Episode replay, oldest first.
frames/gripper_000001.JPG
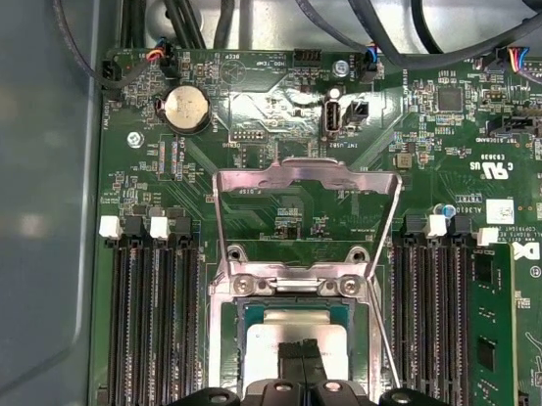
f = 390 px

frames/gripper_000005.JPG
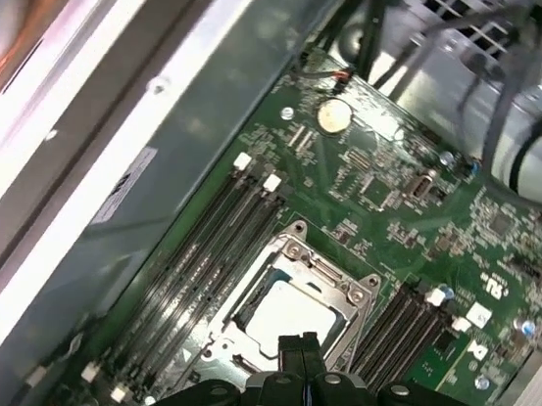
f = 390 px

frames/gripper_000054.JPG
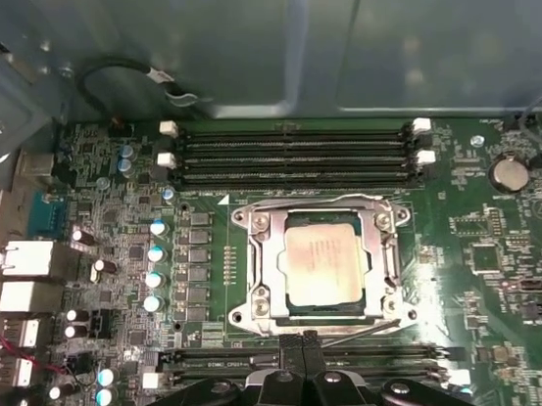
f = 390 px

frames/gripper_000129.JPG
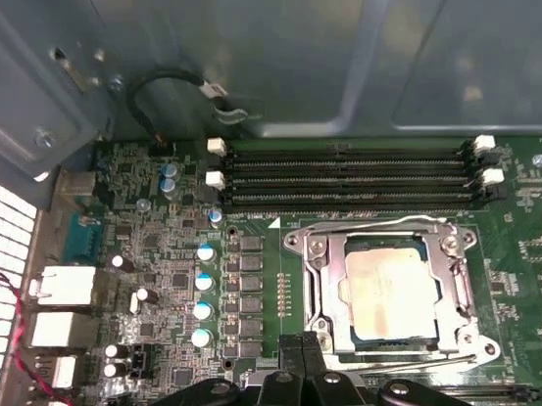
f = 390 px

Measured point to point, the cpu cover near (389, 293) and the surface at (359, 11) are thirteen centimetres apart.
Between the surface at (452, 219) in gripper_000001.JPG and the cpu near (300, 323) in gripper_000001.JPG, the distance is eight centimetres.
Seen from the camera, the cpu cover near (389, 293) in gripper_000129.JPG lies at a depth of nineteen centimetres.
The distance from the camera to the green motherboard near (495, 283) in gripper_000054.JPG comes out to twenty-one centimetres.
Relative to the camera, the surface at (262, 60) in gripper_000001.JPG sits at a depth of eighteen centimetres.
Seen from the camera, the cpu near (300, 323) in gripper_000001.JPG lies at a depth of seventeen centimetres.
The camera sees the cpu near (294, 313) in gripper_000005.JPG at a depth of twenty-three centimetres.
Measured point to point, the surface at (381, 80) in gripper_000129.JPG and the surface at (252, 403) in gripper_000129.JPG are fifteen centimetres apart.
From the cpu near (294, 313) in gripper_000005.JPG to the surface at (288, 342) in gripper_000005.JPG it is eight centimetres.
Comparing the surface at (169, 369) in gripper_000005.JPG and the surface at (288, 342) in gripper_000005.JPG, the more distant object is the surface at (169, 369) in gripper_000005.JPG.
